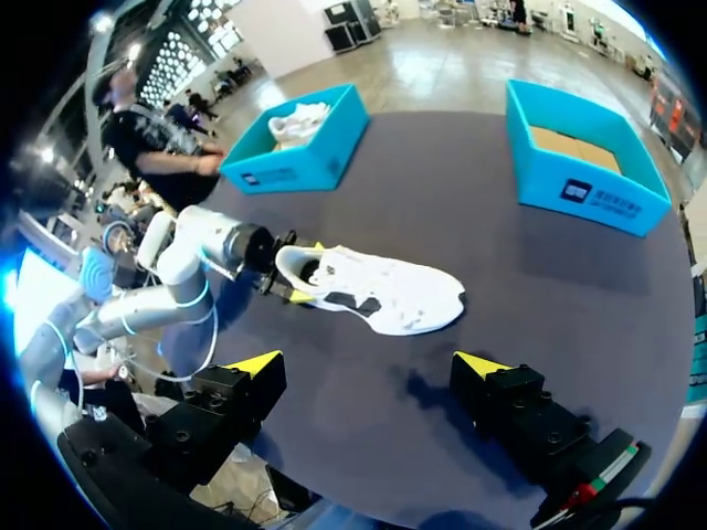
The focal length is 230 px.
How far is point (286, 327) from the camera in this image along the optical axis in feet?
1.410

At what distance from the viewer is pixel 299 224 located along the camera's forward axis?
1.709ft

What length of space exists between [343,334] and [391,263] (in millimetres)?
155

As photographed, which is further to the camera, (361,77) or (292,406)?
(361,77)

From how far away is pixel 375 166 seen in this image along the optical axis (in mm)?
517

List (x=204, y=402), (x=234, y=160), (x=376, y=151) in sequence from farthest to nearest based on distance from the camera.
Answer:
(x=234, y=160) → (x=376, y=151) → (x=204, y=402)

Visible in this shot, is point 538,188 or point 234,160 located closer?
point 538,188

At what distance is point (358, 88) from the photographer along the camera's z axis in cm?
229.1

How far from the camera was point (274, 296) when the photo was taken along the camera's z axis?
1.532 feet

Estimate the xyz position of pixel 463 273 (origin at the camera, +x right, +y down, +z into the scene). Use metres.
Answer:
(0.156, 0.003, 0.363)

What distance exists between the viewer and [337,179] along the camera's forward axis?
1.715ft

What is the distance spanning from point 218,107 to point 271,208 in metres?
7.802

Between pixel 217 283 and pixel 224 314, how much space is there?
4.34 inches

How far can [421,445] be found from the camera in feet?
0.919

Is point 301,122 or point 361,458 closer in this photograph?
point 361,458

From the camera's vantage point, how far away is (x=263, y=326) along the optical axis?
449 millimetres

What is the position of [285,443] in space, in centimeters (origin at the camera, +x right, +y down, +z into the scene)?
(-16.2, 33.3, 33.8)

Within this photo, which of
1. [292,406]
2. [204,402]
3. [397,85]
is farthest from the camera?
[397,85]

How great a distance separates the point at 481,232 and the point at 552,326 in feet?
0.684

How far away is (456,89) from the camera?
5.813ft

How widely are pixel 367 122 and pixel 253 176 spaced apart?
36.7 centimetres

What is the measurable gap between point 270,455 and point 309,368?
0.760 ft

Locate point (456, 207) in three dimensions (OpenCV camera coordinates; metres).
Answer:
(0.167, -0.123, 0.411)
